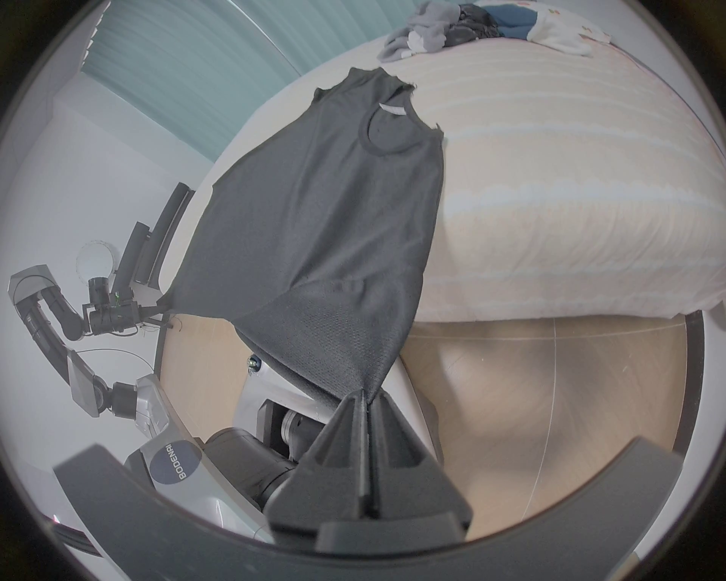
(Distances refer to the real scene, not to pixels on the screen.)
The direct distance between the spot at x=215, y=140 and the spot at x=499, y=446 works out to 313.1cm.
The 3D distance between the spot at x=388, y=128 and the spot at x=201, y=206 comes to 73.4cm.
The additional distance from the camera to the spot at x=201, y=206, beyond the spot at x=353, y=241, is 38.8cm.
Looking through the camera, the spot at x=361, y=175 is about 17.4cm away.
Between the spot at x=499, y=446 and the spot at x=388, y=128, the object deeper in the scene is the spot at x=499, y=446.
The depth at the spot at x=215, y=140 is 154.0cm.
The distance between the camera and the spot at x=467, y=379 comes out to 42.3cm.
